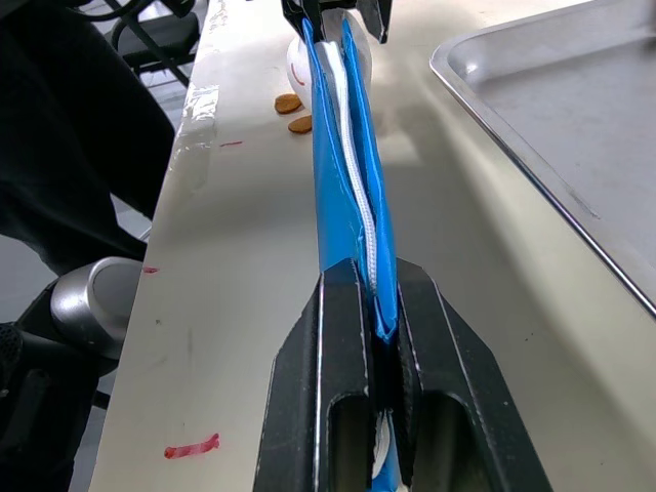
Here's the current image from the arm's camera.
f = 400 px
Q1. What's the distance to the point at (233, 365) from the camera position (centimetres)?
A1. Around 16.0 cm

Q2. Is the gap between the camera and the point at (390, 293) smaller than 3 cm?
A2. No

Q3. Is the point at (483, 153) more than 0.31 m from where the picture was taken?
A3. No

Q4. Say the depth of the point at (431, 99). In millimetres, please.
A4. Around 262 mm

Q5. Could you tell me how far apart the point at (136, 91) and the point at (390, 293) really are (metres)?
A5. Around 0.860 m

